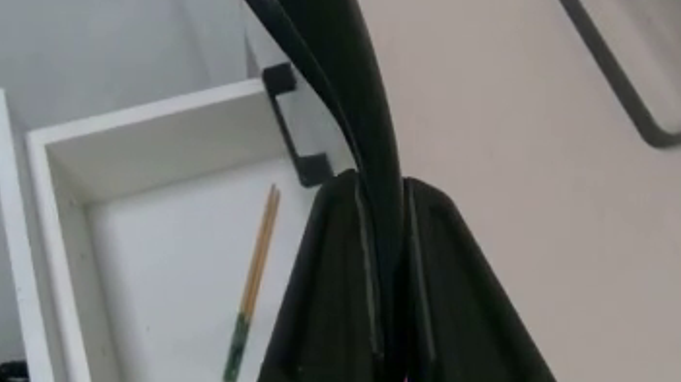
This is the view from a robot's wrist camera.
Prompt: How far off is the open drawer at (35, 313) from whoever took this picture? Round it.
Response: 49 cm

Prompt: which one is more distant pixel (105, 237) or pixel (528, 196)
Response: pixel (105, 237)

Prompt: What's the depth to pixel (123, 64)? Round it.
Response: 123 cm

